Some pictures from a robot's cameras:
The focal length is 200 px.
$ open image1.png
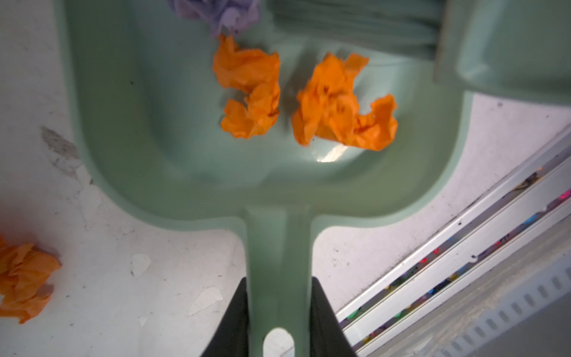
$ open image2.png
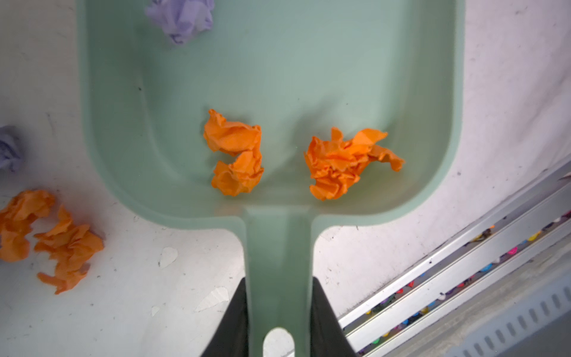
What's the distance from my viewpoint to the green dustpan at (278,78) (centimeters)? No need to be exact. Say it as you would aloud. Eleven centimetres
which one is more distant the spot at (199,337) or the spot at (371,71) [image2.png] The spot at (199,337)
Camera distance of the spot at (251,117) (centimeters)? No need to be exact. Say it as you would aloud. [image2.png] Eleven centimetres
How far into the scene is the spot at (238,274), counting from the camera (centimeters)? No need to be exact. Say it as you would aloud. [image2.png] Fifteen centimetres
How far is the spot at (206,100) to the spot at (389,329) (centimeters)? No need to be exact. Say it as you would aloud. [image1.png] Twenty-one centimetres
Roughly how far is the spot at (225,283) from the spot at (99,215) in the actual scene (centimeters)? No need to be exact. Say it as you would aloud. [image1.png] Eight centimetres
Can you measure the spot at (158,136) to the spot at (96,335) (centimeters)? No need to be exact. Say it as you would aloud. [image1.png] Fourteen centimetres
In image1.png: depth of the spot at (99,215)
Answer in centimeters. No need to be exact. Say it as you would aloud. Eleven centimetres
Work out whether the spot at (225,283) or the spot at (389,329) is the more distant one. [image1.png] The spot at (389,329)
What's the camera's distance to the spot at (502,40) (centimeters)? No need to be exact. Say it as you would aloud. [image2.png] Thirteen centimetres
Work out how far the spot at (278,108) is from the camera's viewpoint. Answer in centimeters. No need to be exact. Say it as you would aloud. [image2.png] Eleven centimetres
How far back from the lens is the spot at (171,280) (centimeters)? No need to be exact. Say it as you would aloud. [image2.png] Fifteen centimetres
